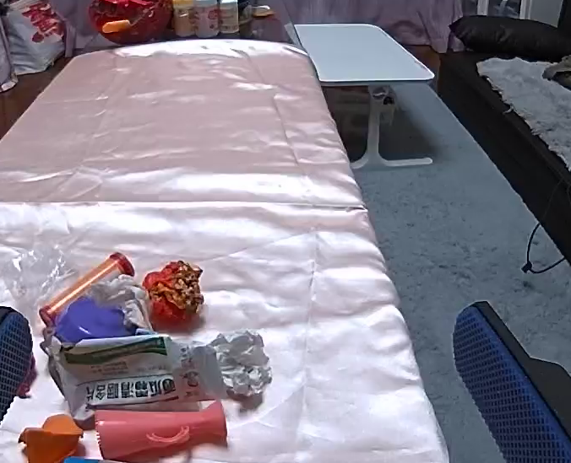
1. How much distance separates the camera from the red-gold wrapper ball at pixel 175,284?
42.9 centimeters
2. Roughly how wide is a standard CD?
A standard CD is about 12 centimetres across.
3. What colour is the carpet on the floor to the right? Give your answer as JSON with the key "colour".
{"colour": "grey"}
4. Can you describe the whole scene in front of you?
I see a long surface covered with a shiny, pale pink cloth, with a jumble of crumpled wrappers, a printed packet and colourful plastic-looking items at its near left end. A small white table stands on a grey carpet to the right, beside a dark piece of furniture with a fluffy throw on it. Some containers and a red item are at the far end, and parts of your blue and black gripper show at the left and right edges.
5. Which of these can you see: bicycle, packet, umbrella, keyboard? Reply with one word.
Packet
